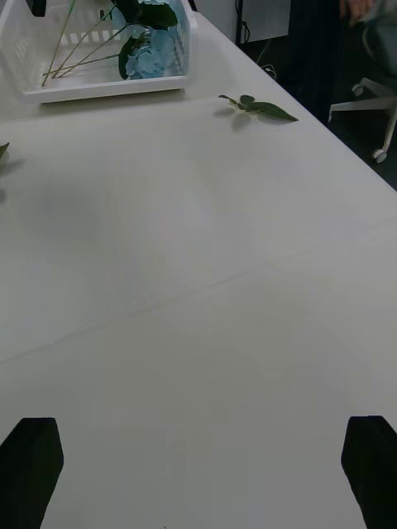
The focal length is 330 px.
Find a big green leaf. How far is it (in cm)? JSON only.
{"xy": [152, 15], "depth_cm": 63.6}
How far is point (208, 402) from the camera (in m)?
0.34
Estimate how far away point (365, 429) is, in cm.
8.9
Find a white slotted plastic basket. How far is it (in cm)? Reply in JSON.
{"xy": [26, 48], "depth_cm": 68.2}
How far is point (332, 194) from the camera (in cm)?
50.5
